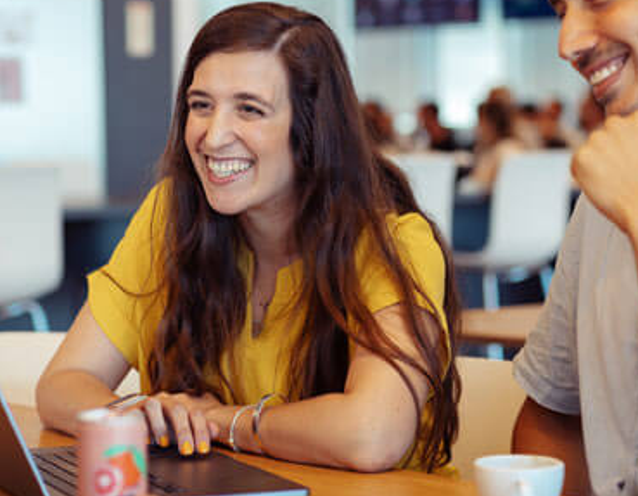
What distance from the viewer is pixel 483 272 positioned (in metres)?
6.43

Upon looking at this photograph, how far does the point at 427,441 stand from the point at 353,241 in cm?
30

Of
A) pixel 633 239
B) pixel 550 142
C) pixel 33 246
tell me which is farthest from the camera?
pixel 550 142

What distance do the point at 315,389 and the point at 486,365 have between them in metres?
0.31

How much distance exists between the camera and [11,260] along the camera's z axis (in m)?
4.54

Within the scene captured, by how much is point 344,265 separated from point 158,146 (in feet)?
18.2

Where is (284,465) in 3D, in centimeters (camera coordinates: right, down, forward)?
(-4, 26, 164)

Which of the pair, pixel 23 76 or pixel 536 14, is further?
pixel 536 14

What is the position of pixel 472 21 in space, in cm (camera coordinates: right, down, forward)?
(159, -235, 1453)

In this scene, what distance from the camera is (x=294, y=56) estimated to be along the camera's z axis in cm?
203

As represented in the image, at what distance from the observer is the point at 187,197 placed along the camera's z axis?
209 centimetres

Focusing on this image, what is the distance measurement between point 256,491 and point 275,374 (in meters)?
0.55

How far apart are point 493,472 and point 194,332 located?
805mm

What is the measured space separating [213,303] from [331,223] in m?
0.21

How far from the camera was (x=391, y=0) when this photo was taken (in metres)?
14.9

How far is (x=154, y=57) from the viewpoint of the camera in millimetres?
7292

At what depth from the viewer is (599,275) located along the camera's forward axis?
1799 mm

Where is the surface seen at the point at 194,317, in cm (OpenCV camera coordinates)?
(-18, 10, 201)

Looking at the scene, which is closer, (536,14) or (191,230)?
(191,230)

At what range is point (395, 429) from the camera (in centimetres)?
165

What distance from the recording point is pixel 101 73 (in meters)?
7.15

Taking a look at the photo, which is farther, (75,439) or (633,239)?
(75,439)

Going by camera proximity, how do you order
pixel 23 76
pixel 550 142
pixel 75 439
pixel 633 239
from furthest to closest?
pixel 550 142, pixel 23 76, pixel 75 439, pixel 633 239
